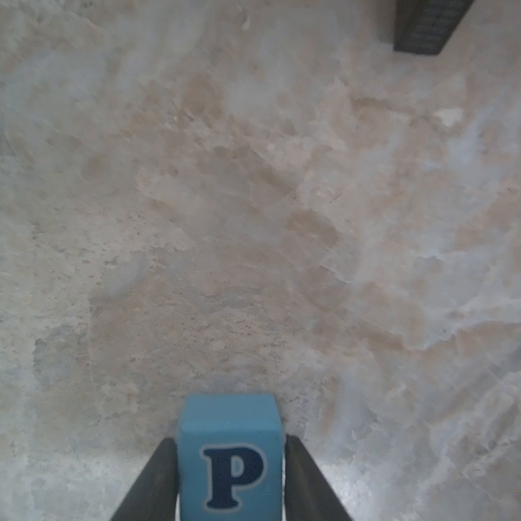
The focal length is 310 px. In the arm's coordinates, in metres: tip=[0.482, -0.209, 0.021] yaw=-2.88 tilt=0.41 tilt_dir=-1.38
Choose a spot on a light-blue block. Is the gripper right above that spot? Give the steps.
Light-blue block: at (232, 439)
Spot straight below the gripper: (233, 447)
Error right in the picture ≈ -0.001 m
Error up in the picture ≈ 0.009 m
Picture right, in the arm's axes = (cos(yaw), sin(yaw)) = (cos(-2.88), sin(-2.88)) = (-0.966, -0.259)
Picture up, in the arm's axes = (-sin(yaw), cos(yaw)) = (0.259, -0.966)
Move = error right × picture right + error up × picture up = -0.001 × (-0.966, -0.259) + 0.009 × (0.259, -0.966) = (0.003, -0.008) m
Goal = tip + move = (0.482, -0.209) + (0.003, -0.008) = (0.485, -0.217) m
Length of the move = √(0.003² + (-0.008)²) = 0.009 m
Lined up (within 0.02 m)? 0.009 < 0.02, so yes
